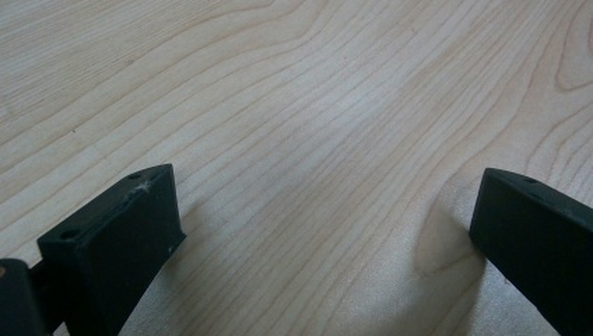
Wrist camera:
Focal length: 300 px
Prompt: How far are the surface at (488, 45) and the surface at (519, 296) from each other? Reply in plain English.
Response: A straight line from the surface at (488, 45) to the surface at (519, 296) would be 10.5 cm long.

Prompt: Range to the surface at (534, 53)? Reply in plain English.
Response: The surface at (534, 53) has a depth from the camera of 13.3 cm.

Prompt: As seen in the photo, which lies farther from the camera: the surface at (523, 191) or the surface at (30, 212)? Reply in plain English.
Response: Ranking the surface at (523, 191) and the surface at (30, 212) by depth, the farther comes out as the surface at (30, 212).

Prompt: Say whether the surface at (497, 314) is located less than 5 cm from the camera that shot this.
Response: No.

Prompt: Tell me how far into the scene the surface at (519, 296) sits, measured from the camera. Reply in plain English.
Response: The distance between the camera and the surface at (519, 296) comes out to 9.3 cm.

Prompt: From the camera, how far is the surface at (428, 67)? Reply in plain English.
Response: The surface at (428, 67) is at a depth of 12.9 cm.

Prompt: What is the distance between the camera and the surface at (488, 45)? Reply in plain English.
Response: The distance from the camera to the surface at (488, 45) is 13.5 cm.

